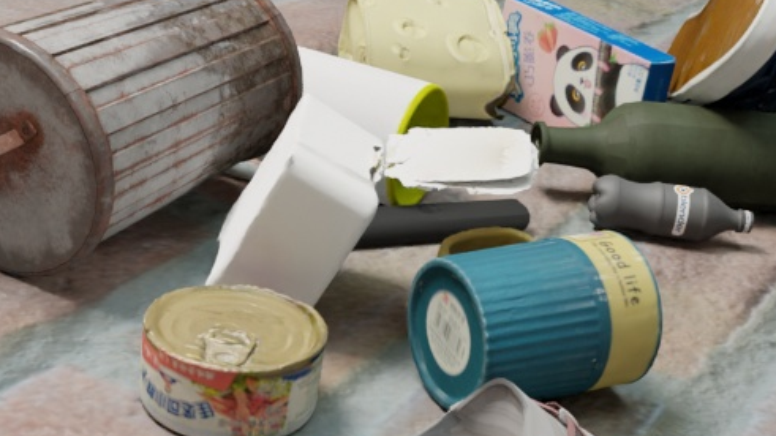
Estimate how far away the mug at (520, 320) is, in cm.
75.1
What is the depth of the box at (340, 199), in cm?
76.8
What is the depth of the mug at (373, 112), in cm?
93.2
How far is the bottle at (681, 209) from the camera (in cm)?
96.7
